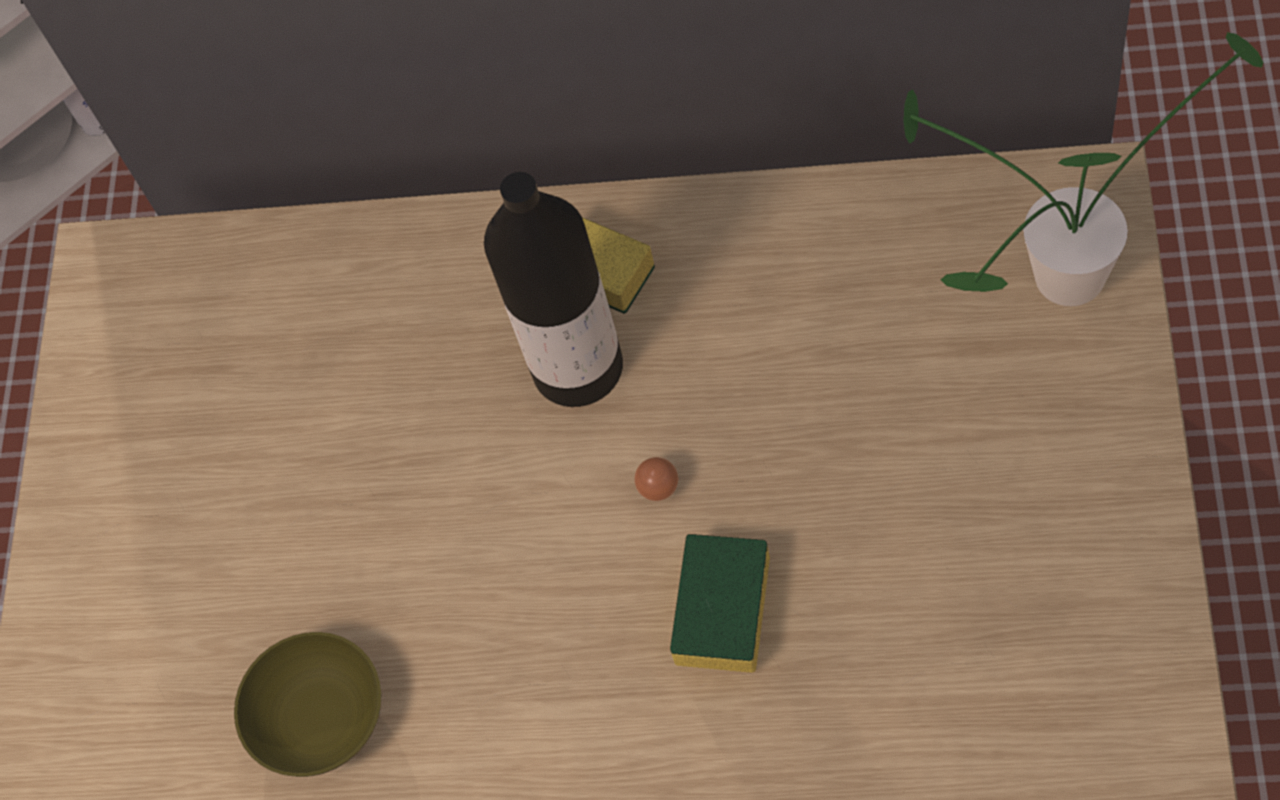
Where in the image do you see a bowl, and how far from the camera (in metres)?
(307, 704), 1.805 metres

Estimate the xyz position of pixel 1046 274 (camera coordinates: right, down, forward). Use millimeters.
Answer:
(367, -113, 1839)

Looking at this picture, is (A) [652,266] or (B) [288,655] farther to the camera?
(A) [652,266]

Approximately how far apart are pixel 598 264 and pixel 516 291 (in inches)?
8.62

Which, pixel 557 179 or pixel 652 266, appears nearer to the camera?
pixel 652 266

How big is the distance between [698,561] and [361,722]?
32.7cm

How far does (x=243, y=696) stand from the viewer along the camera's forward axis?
178.5cm

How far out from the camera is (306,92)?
219.4cm

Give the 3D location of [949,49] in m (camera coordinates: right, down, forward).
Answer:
(0.324, -0.367, 2.133)

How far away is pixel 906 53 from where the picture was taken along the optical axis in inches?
84.19

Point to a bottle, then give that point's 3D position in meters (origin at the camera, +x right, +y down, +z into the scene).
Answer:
(553, 293), at (-0.073, -0.090, 1.724)

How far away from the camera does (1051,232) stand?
1835mm

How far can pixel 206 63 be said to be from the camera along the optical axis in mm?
2146

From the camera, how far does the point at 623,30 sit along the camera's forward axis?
2.10 metres

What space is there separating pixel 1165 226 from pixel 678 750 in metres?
1.39

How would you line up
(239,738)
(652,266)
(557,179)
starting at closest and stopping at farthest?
(239,738) < (652,266) < (557,179)

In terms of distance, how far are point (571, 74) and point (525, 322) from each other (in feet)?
1.58

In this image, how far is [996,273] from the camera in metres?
1.92

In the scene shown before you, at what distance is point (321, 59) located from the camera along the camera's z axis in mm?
2141
